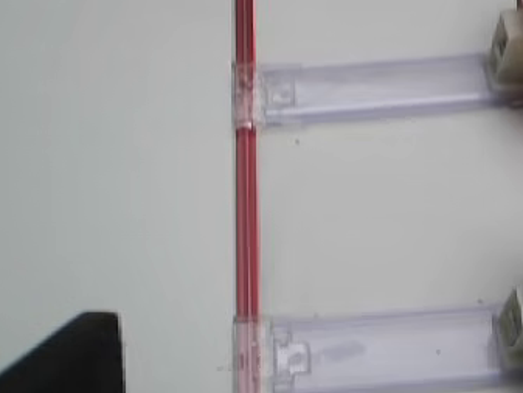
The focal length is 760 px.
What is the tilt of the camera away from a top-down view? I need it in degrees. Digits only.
30
